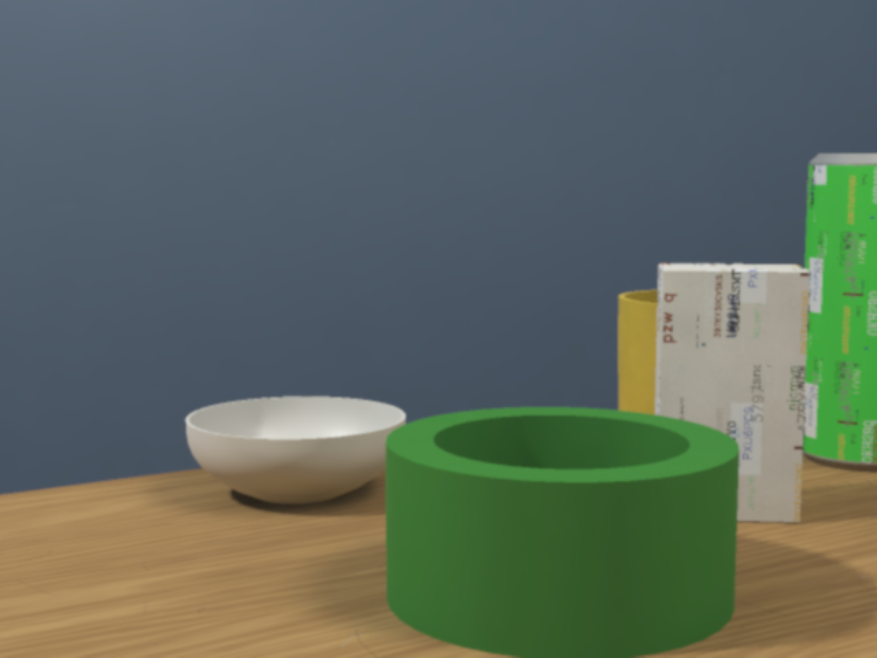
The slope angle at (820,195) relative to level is 90°.
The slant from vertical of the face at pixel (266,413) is 8°.
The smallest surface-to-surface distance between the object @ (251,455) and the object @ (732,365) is 9.6 cm.
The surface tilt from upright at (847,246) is 0°.
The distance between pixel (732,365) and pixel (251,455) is 17.7 cm.
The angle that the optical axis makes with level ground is 7°.
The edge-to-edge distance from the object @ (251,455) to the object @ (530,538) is 5.8 cm.
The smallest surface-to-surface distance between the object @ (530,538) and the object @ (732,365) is 4.2 cm.
